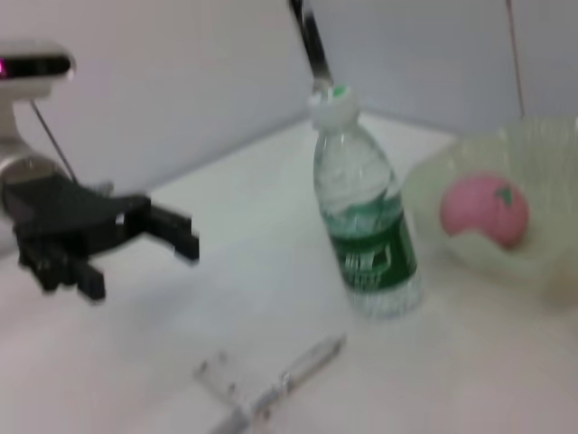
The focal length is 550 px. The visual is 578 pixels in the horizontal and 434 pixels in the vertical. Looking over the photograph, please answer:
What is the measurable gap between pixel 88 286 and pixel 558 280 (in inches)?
12.99

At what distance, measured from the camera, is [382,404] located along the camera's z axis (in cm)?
35.8

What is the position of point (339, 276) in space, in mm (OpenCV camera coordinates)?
(40, 53, 497)

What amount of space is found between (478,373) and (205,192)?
504 millimetres

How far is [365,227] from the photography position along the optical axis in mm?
384

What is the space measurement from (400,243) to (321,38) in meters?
0.59

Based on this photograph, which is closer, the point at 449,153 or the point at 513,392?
the point at 513,392

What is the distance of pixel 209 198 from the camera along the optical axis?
0.75 m

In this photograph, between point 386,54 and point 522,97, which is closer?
point 522,97

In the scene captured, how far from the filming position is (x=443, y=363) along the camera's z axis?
373 mm

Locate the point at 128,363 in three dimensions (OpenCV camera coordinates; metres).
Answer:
(-0.144, 0.126, 0.477)

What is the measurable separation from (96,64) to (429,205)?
52.8 centimetres

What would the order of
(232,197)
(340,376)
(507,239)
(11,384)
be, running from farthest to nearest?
(232,197) → (11,384) → (507,239) → (340,376)

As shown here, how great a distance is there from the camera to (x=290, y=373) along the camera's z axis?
0.40 metres

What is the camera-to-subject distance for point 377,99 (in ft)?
2.69

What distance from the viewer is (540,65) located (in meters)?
0.52

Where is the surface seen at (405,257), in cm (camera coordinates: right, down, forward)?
(8.2, 2.9, 40.4)

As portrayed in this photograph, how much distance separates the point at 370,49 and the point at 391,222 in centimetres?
45.4

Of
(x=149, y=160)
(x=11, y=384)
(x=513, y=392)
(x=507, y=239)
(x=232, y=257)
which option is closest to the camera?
(x=513, y=392)

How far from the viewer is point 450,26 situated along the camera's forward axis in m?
0.60

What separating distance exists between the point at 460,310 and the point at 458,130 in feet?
1.10

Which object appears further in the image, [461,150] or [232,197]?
[232,197]

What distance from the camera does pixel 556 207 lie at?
0.48m
